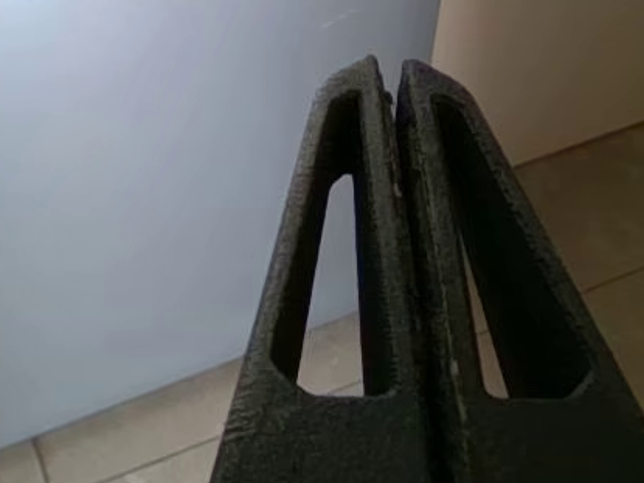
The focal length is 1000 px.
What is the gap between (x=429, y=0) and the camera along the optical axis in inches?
35.65

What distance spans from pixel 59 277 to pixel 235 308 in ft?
0.732

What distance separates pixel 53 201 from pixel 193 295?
23.6 cm

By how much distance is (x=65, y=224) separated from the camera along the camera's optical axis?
3.001 feet

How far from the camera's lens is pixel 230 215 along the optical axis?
3.300ft

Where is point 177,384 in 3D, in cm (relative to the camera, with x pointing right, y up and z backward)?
(-17.1, -16.5, -122.3)

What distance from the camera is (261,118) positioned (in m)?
0.926

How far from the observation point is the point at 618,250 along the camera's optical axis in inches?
53.49

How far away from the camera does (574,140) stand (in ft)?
4.360

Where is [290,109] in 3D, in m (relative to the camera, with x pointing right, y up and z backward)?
(-0.029, 0.123, -0.919)

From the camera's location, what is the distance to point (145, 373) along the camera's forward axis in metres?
1.144

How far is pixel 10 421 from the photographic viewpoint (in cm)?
110.0

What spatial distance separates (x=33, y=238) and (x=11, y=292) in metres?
0.072

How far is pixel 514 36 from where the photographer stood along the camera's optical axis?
3.658 ft

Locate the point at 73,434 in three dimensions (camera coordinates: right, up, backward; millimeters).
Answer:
(-283, -215, -1179)
